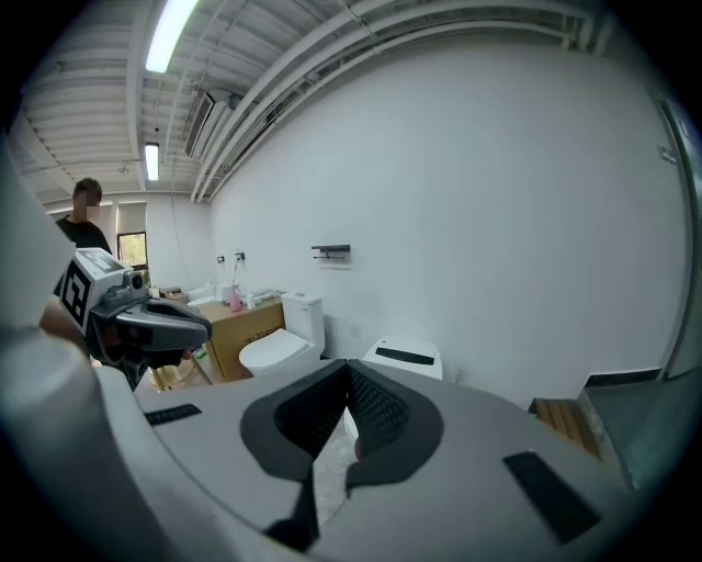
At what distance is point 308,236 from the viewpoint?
1345mm

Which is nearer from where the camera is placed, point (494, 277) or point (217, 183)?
point (494, 277)

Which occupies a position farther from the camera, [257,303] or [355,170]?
[257,303]

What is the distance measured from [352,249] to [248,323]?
3.052ft

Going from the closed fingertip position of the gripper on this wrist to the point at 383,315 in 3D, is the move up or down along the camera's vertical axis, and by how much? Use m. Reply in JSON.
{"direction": "down", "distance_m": 0.178}

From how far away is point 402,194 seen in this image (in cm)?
88.1

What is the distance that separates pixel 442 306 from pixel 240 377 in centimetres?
147.0

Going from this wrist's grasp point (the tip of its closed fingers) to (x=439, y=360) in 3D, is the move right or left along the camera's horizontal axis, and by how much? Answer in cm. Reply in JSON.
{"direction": "right", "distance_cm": 45.4}

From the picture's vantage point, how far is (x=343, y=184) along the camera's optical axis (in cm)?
108.2

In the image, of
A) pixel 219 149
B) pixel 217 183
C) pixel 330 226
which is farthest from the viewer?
pixel 217 183

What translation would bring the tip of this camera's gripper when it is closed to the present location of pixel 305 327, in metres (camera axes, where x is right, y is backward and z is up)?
(-0.320, -1.057, -0.290)

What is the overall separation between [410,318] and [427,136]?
3.556 ft

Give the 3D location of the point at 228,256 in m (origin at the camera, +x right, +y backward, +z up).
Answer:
(-2.193, -2.591, 0.437)

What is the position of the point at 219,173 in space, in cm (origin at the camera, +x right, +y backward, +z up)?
(-233.1, -220.8, 190.5)

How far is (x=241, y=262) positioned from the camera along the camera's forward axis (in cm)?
225.6

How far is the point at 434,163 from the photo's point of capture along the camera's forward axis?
73.8cm

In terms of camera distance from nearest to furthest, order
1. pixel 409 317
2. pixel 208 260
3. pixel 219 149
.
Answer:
1. pixel 409 317
2. pixel 219 149
3. pixel 208 260

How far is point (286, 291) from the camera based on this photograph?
5.413ft

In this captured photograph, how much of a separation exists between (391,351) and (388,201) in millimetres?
858

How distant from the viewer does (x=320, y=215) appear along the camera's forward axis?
1.238 m

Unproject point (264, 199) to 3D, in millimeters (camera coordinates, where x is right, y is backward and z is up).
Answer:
(-980, -1673, 933)

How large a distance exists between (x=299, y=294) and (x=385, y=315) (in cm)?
66.5

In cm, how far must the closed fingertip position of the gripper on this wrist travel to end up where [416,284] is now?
90.3

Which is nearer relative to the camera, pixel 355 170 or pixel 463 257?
pixel 463 257

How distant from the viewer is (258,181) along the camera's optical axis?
5.670 ft

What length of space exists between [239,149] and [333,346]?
284.3cm

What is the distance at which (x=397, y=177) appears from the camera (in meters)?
0.871
